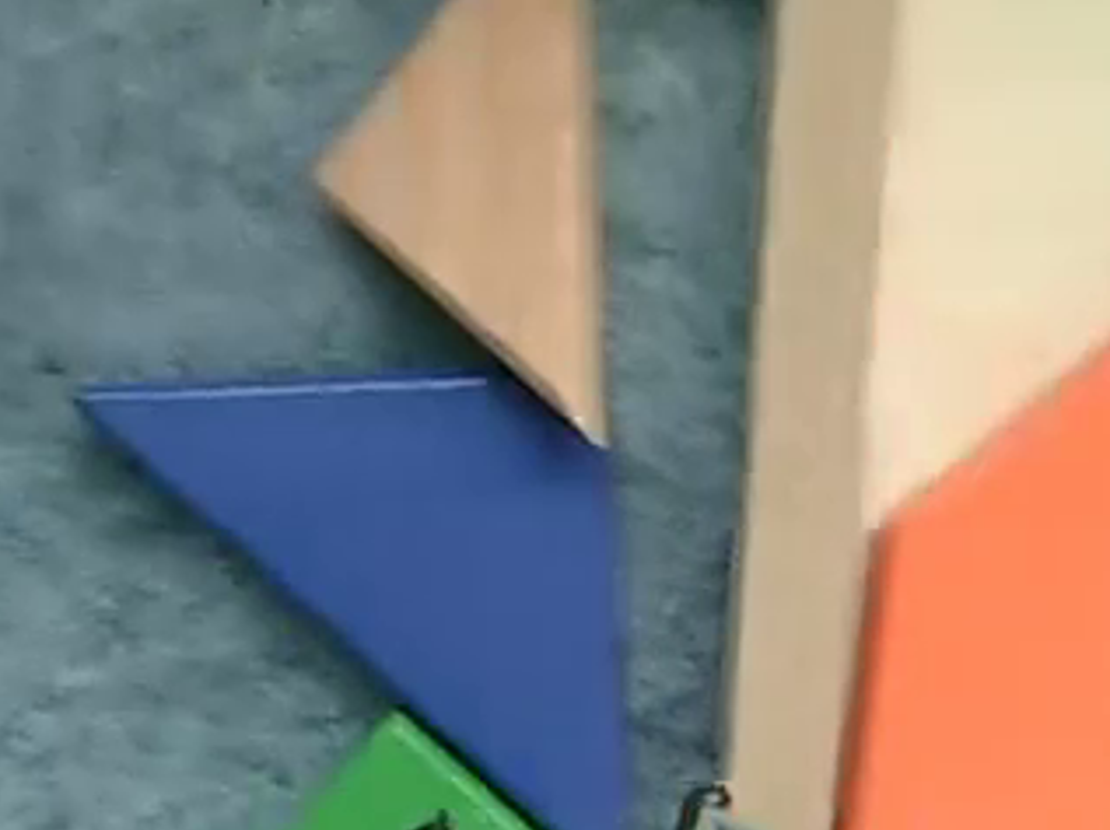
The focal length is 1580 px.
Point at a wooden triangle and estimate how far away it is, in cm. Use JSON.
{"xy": [460, 169], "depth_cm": 13.4}
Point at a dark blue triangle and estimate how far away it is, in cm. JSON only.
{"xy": [428, 509], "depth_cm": 14.1}
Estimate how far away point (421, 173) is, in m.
0.14
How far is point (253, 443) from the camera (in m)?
0.14
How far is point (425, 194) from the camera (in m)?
0.14
